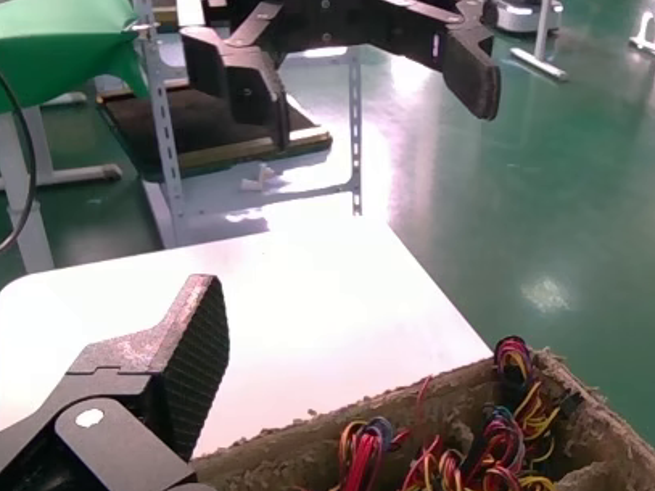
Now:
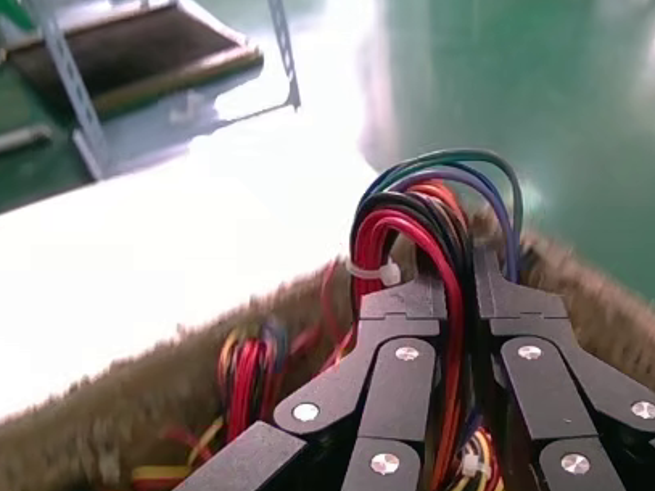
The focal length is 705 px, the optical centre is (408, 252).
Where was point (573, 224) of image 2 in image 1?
[595, 336]
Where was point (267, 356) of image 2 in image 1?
[378, 446]
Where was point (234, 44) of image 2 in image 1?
[307, 126]
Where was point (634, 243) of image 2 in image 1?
[650, 364]
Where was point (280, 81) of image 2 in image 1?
[344, 165]
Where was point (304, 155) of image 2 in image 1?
[371, 249]
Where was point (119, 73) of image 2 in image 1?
[199, 133]
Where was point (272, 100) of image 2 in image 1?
[333, 181]
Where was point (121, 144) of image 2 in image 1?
[194, 199]
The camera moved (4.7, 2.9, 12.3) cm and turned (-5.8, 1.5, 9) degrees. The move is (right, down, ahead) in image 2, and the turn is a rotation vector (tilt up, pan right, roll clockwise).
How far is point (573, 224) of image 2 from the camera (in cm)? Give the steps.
Match in image 1: (595, 336)
Lens distortion: small
Corrected for the turn = (595, 336) rotated by (5.8, -1.5, -9) degrees = (580, 236)
Shift in y = 236 - 224 = 12 px
Pixels from centre = 236 - 252 = -16 px
Depth = (focal length * move down - pixels from centre * move ahead) / shift = (705 * 2.9 - (-16) * 12.3) / 12 = (2044.5 - (-196.8)) / 12 = 2241.3 / 12 = 186.8 cm
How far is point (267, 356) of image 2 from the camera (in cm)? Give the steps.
Match in image 1: (378, 446)
Lens distortion: small
Corrected for the turn = (378, 446) rotated by (5.8, -1.5, -9) degrees = (385, 375)
Shift in x = 385 - 267 = 118 px
Pixels from centre = 385 - 408 = -23 px
Depth = (focal length * move right - pixels from centre * move ahead) / shift = (705 * 4.7 - (-23) * 12.3) / 118 = (3313.5 - (-282.9)) / 118 = 3596.4 / 118 = 30.5 cm
